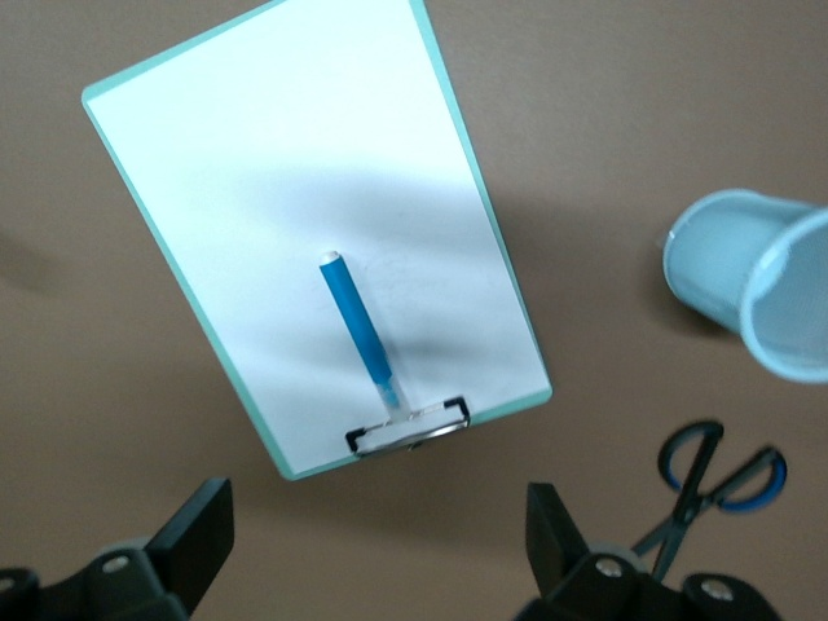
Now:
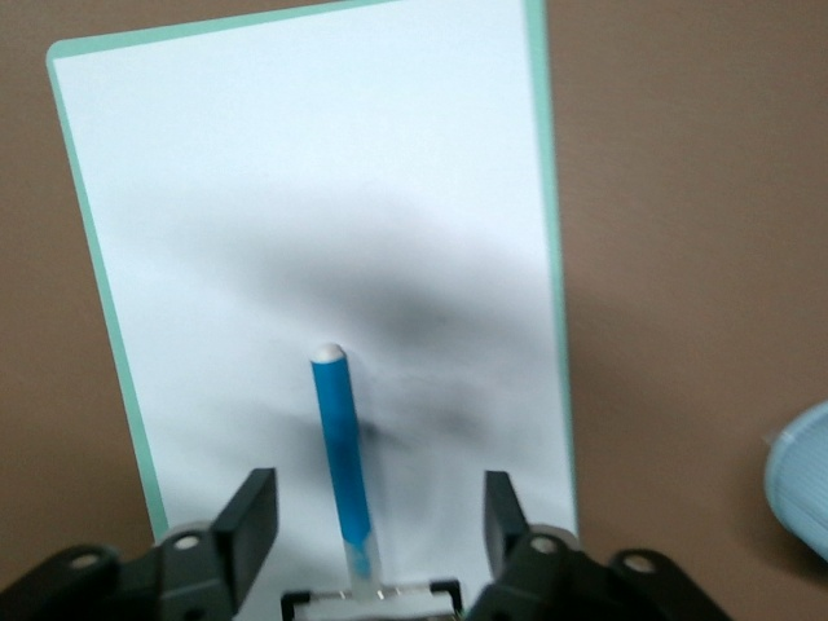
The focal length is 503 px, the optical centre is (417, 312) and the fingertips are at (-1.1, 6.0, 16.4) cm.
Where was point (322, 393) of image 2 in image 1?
[332, 286]
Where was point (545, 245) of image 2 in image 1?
[460, 146]
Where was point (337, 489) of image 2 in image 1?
[360, 349]
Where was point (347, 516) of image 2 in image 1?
[372, 366]
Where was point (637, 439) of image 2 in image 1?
[562, 266]
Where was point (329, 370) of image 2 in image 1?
[332, 268]
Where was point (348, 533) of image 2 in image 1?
[376, 377]
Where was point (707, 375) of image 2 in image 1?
[602, 208]
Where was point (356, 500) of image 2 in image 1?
[375, 353]
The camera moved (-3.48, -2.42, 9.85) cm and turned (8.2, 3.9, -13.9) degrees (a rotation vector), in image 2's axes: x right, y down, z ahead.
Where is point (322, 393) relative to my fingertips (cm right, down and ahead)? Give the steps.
In image 1: (332, 286)
Lens distortion: small
Without the rotation = (332, 286) rotated by (-8.2, -3.9, 13.9) degrees = (297, 333)
Disparity in y = 333 - 393 = -60 px
Pixels from centre = 333 - 312 = 21 px
Depth = (focal length × move down - pixels from centre × move ahead) / disparity = (503 × (-2.42) - 21 × 9.85) / (-60) = (-1217.26 - 206.85) / (-60) = -1424.11 / (-60) = 23.7 cm
Right of the camera = (x - centre x) × depth / focal length = (322 - 417) × 23.7 / 503 = -4.5 cm
Down from the camera = (y - centre y) × depth / focal length = (393 - 312) × 23.7 / 503 = 3.8 cm
Offset = (right, down, depth) - fingertips = (-4.5, 3.8, 23.7) - (-1.1, 6.0, 16.4) = (-3.4, -2.2, 7.3) cm
Is that point where the fingertips would close? no
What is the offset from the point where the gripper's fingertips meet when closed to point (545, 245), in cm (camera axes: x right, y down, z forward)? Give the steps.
In image 1: (460, 146)
Lens distortion: small
Without the rotation = (460, 146) rotated by (-8.2, -3.9, 13.9) degrees = (454, 233)
Disparity in x = 454 - 545 = -91 px
Pixels from centre = 454 - 417 = 37 px
Depth = (focal length × move right - pixels from centre × move ahead) / disparity = (503 × (-3.48) - 37 × 9.85) / (-91) = (-1750.44 - 364.45) / (-91) = -2114.89 / (-91) = 23.2 cm
Right of the camera = (x - centre x) × depth / focal length = (545 - 417) × 23.2 / 503 = 5.9 cm
Down from the camera = (y - centre y) × depth / focal length = (245 - 312) × 23.2 / 503 = -3.1 cm
Offset = (right, down, depth) - fingertips = (5.9, -3.1, 23.2) - (-1.1, 6.0, 16.4) = (7.0, -9.1, 6.8) cm
Is that point where the fingertips would close? no
